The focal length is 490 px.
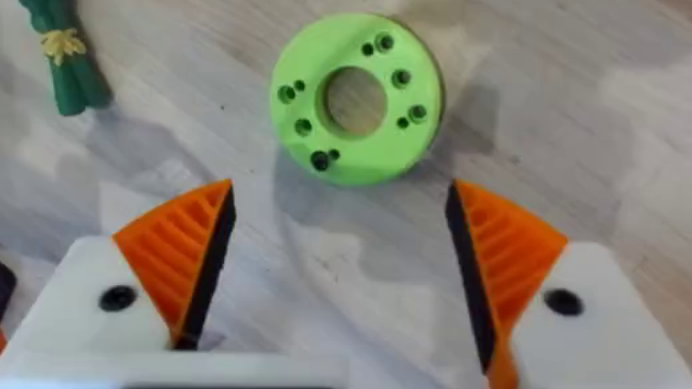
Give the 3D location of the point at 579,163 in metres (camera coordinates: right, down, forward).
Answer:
(0.118, -0.016, 0.252)

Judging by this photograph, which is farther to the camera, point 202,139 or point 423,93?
point 202,139

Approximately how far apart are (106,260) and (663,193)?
0.253 m

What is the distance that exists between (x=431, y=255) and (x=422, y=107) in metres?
0.089

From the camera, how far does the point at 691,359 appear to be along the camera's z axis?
27.0cm

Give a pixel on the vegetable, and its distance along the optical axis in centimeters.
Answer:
[54, 24], 27.3 centimeters

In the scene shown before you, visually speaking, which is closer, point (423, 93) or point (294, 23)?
point (423, 93)

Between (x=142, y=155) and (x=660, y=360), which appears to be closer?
(x=660, y=360)

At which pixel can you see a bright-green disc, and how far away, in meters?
(354, 96), 0.265 meters

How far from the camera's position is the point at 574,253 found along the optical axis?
170 millimetres

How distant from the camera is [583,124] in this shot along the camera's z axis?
0.806 feet

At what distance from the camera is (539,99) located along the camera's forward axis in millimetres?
246

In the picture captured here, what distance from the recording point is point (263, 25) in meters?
0.265

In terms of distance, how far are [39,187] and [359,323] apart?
240mm

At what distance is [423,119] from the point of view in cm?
24.5

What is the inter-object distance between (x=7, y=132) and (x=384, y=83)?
10.49 inches

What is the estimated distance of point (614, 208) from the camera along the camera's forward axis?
25.5 cm

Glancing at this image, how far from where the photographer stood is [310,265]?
0.304 metres

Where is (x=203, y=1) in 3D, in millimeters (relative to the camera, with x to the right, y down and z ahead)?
(-80, -109, 268)
